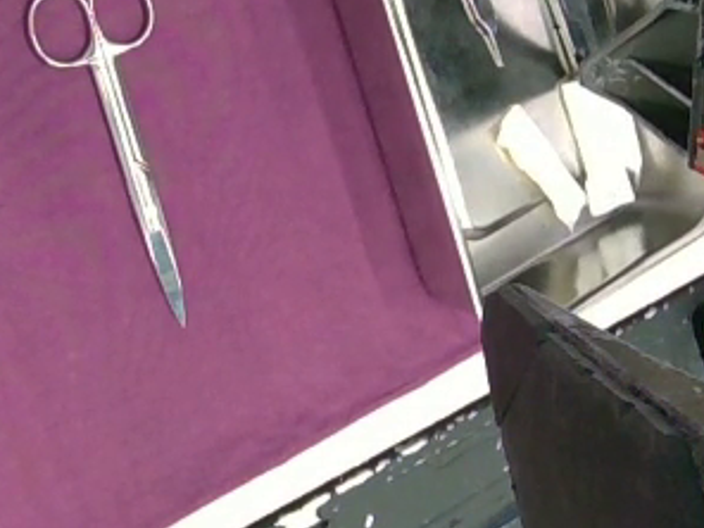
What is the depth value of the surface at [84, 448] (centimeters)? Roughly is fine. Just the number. 36
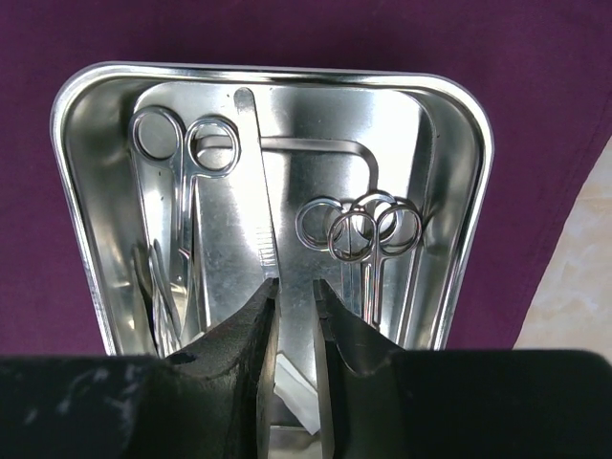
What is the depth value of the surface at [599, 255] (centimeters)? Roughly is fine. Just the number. 20
